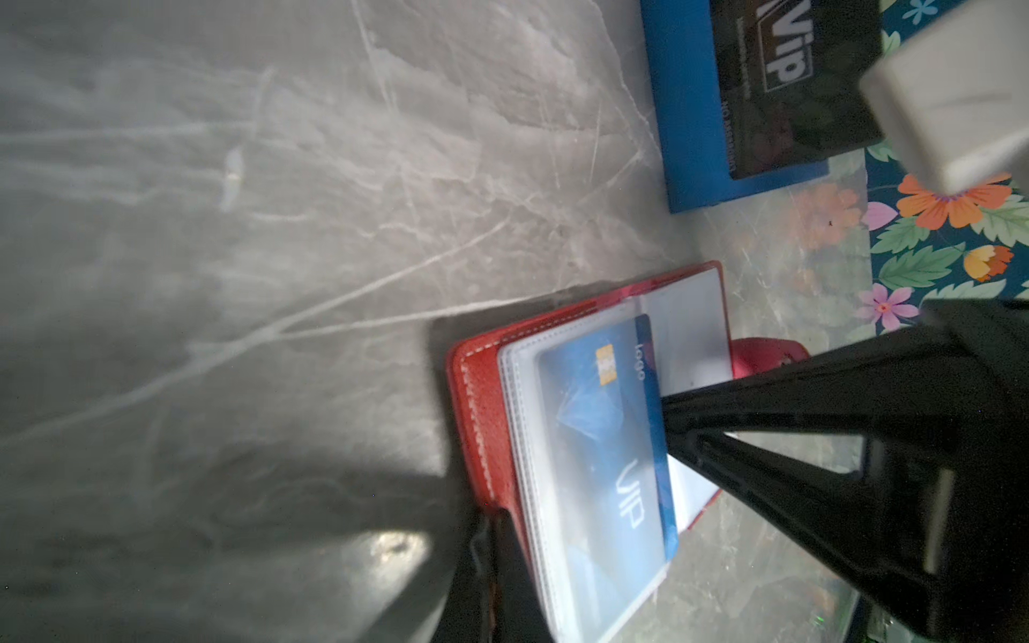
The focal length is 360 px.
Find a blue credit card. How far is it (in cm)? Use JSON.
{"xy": [598, 376], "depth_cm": 10.7}
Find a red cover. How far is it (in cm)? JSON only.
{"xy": [473, 373], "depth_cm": 8.5}
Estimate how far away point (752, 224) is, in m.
0.206
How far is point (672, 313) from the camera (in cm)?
13.7
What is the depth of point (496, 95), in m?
0.100
